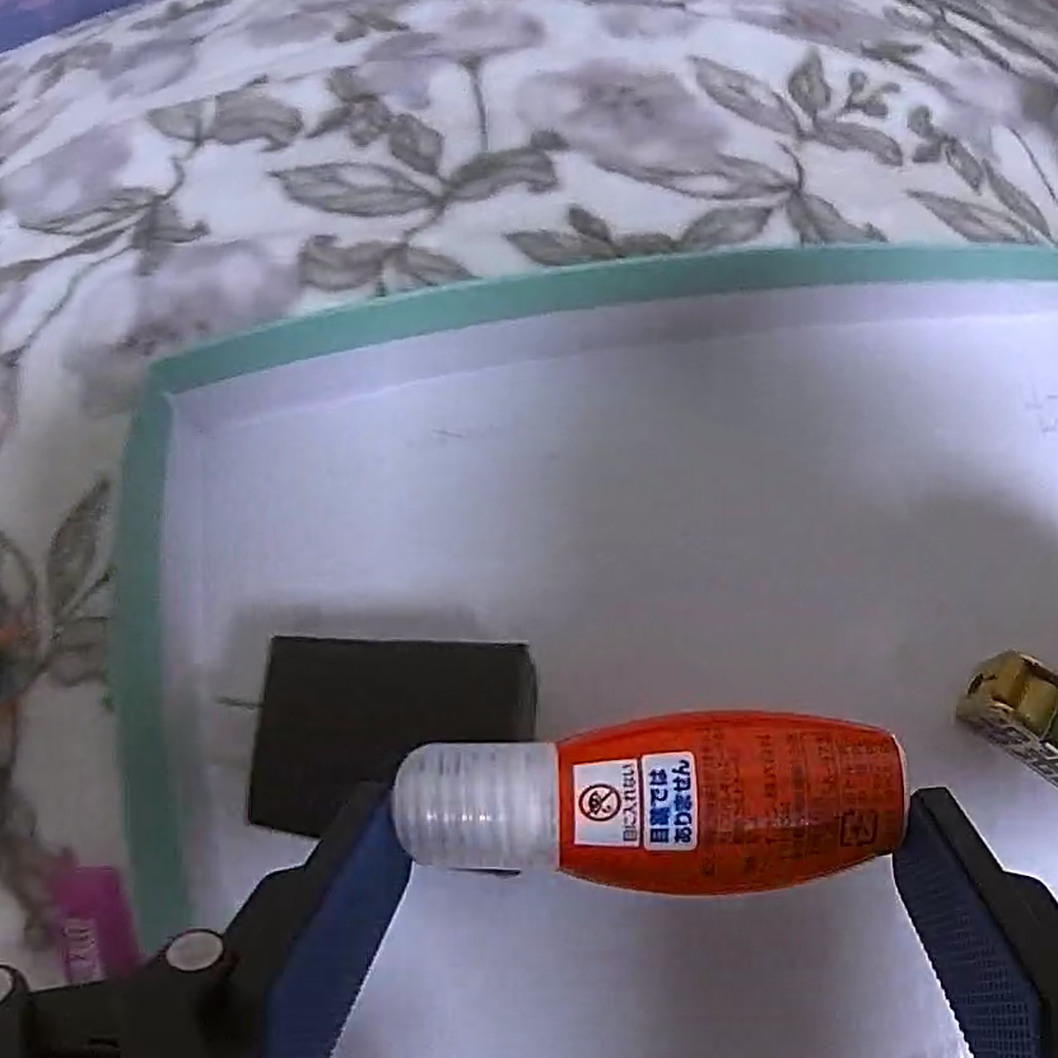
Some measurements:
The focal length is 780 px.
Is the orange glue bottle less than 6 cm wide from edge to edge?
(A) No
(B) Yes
B
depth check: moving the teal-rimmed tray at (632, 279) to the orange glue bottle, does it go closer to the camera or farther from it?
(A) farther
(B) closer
B
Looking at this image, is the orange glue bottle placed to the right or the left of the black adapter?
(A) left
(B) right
B
